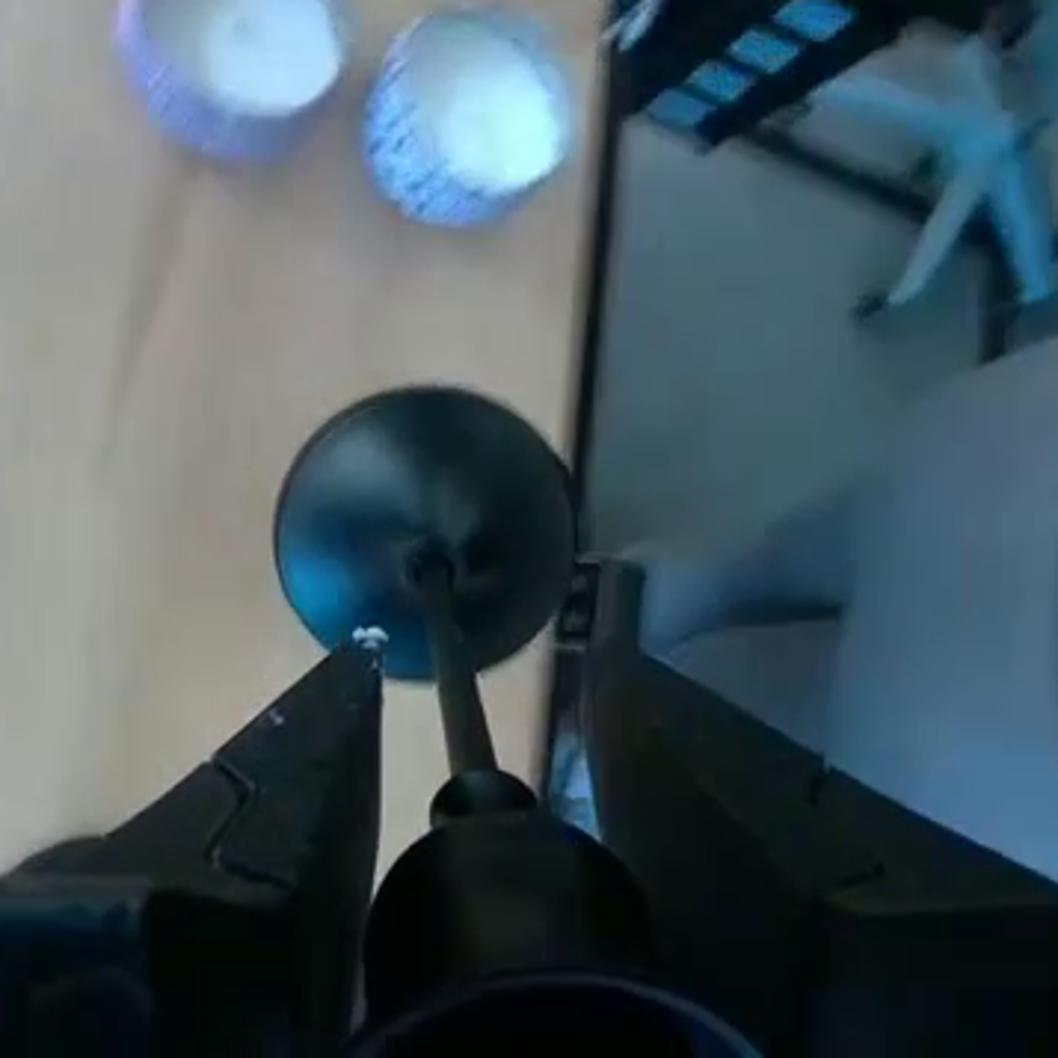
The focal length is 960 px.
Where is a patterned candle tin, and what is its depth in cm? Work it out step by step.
Position in the image: (229, 78)
Edges: (128, 77), (339, 77)
Size in the image = 339 - 128 = 211 px
Physical size ≈ 5.8 cm
Distance = focal length * physical size / size in the image = 960 * 5.8 / 211 = 26.4 cm
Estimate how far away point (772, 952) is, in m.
0.063
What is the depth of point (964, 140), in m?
1.863
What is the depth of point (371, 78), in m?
0.309
